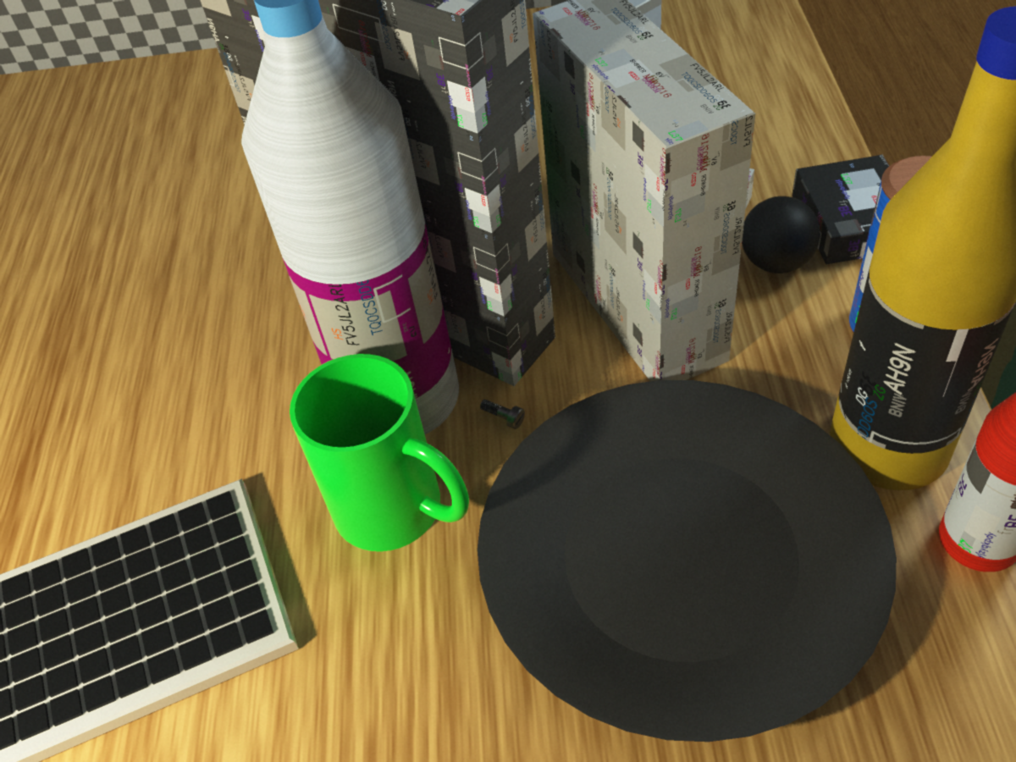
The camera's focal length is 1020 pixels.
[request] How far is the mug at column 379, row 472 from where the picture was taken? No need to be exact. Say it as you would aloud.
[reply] Five hundred eighty-nine millimetres.
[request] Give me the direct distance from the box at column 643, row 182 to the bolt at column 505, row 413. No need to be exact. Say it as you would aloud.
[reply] One hundred ninety-one millimetres.
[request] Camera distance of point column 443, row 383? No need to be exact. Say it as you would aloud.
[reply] Six hundred ninety-two millimetres.
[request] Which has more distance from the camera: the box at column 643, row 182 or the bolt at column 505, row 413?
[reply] The bolt.
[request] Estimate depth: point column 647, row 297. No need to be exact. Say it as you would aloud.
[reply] Six hundred sixty-one millimetres.
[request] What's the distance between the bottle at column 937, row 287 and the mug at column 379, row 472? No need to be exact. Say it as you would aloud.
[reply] Three hundred fourteen millimetres.
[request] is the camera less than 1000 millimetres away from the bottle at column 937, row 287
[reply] Yes.
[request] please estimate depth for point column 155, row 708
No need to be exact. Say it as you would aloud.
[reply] Five hundred ninety-three millimetres.
